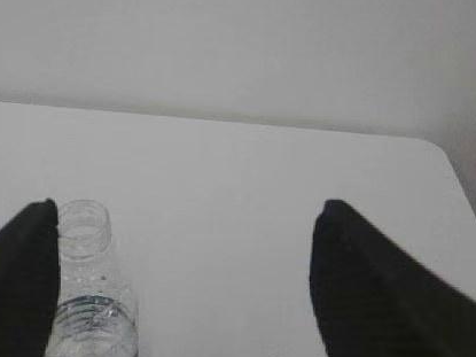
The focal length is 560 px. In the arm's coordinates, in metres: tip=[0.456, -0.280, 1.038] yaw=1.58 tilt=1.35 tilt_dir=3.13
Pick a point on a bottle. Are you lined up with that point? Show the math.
Bottle: pixel (88, 324)
Going straight down, the gripper lands: below the picture
Error right in the picture: about -0.028 m
Error up in the picture: about 0.086 m
Picture right, in the arm's axes = (cos(yaw), sin(yaw)) = (cos(1.58), sin(1.58)) = (-0.009, 1.000)
Picture up, in the arm's axes = (-sin(yaw), cos(yaw)) = (-1.000, -0.009)
Move = error right * picture right + error up * picture up = -0.028 * (-0.009, 1.000) + 0.086 * (-1.000, -0.009) = (-0.086, -0.029) m
Target = tip + move = (0.456, -0.280) + (-0.086, -0.029) = (0.370, -0.309) m
Length of the move = sqrt((-0.086)^2 + (-0.029)^2) = 0.091 m
Lined up (within 0.02 m)? 0.091 >= 0.02, so no
